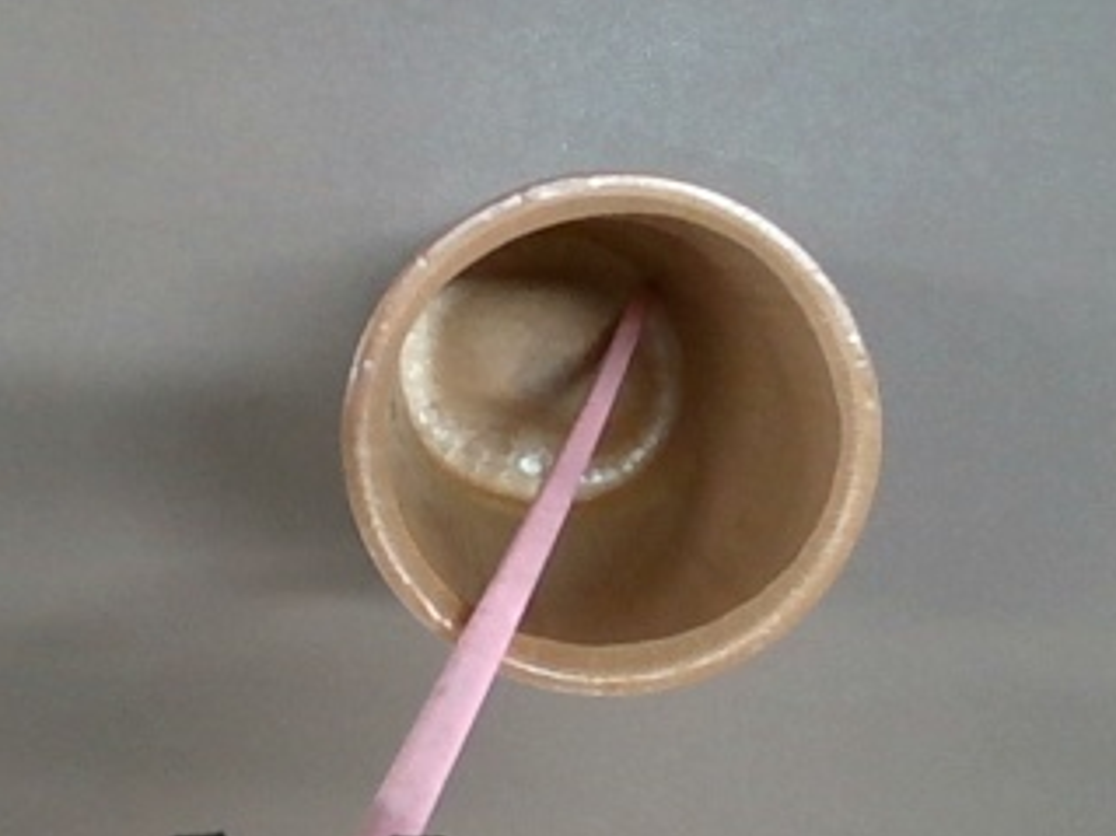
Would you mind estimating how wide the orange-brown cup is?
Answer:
approx. 3.2 in
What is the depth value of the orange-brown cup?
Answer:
approx. 10.2 in
